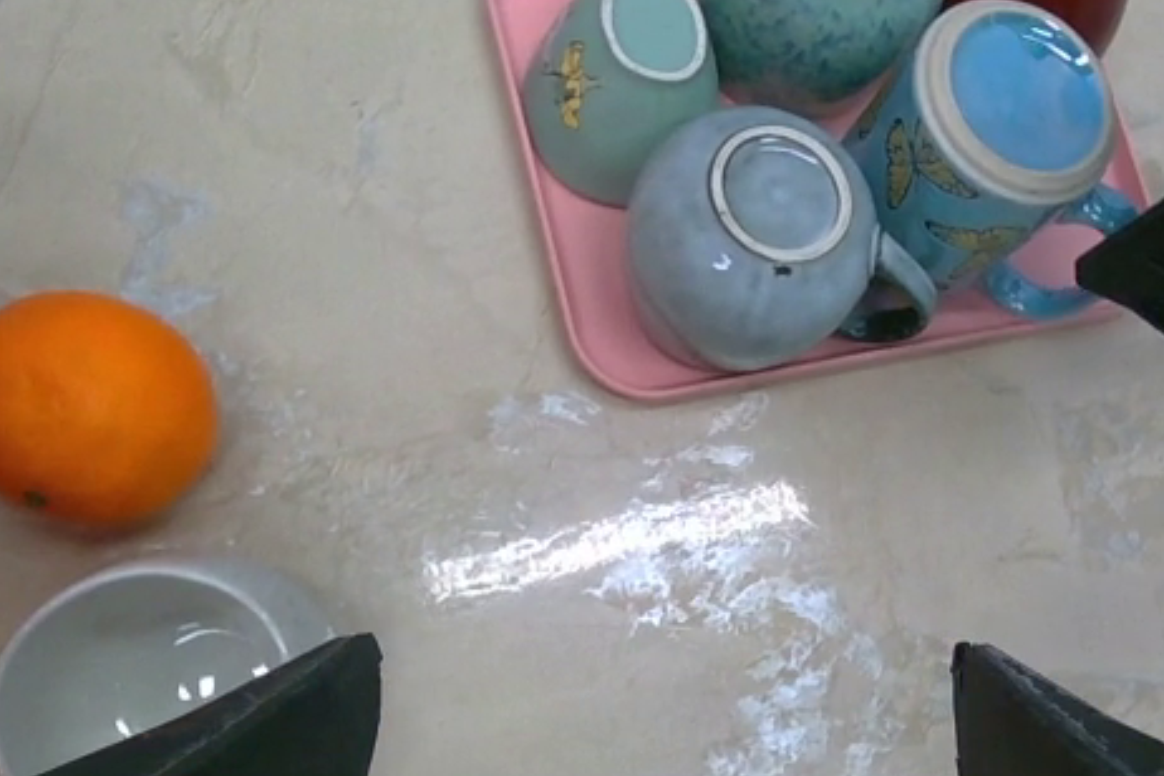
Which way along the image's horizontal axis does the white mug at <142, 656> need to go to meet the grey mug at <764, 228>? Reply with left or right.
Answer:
right
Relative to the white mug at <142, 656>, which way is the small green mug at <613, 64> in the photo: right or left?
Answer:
right
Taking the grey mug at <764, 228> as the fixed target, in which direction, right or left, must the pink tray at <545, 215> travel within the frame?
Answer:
right
